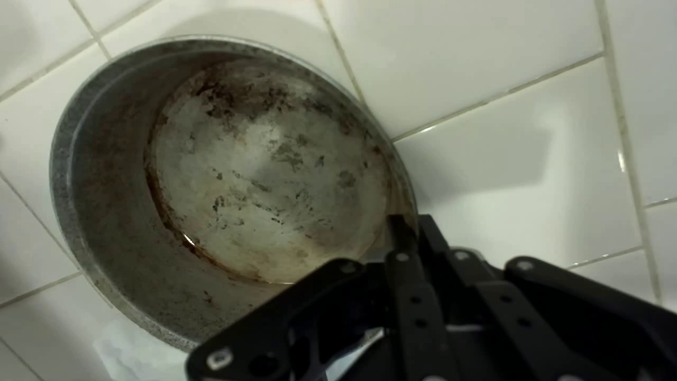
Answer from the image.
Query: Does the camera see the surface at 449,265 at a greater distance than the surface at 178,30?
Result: Nope.
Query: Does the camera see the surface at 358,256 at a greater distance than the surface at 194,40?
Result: Yep.
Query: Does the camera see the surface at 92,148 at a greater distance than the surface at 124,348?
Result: Nope.
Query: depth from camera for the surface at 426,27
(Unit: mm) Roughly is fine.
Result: 182
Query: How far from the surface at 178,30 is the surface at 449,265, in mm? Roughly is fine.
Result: 170
